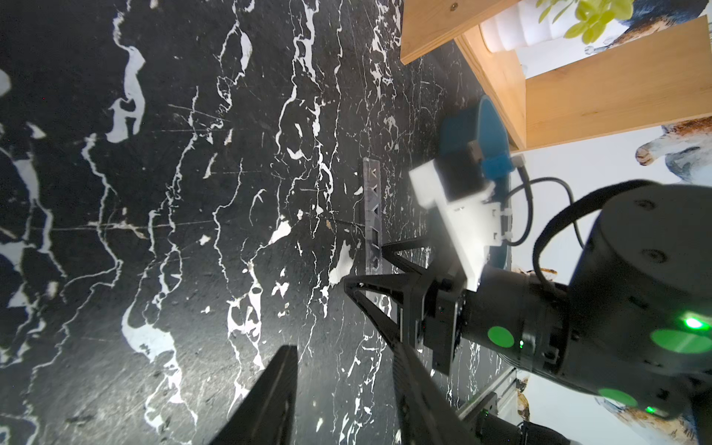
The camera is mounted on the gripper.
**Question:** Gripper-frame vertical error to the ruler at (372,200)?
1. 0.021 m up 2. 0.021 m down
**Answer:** 2

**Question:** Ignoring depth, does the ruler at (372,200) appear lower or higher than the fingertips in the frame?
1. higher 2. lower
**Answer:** 1

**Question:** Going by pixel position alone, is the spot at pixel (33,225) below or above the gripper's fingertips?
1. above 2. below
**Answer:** 1

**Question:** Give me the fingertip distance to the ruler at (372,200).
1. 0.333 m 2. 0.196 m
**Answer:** 2

